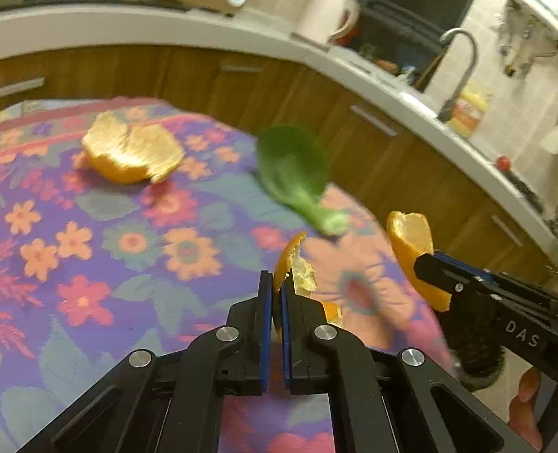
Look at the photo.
The nearer to the camera, of the surface at (308,90) and the surface at (277,280), is the surface at (277,280).
When the surface at (261,315) and the surface at (67,317) are compared by camera distance, the farther is the surface at (67,317).
By my estimate, the surface at (90,118) is 233 mm from the camera.
The depth of the surface at (71,235) is 148 mm.
